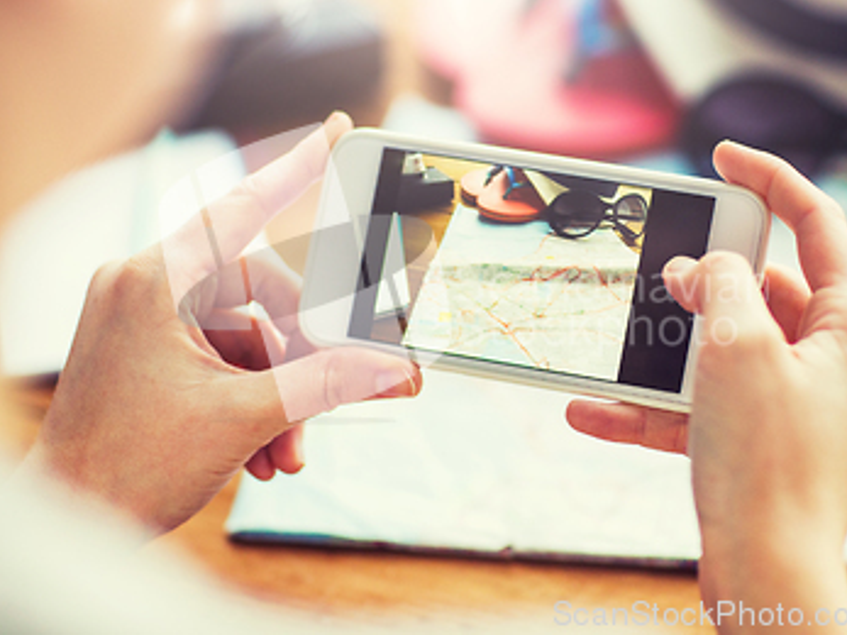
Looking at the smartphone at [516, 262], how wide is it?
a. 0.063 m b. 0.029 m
a.

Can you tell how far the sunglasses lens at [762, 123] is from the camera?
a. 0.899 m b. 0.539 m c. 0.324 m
c.

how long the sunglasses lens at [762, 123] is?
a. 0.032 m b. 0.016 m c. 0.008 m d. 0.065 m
d.

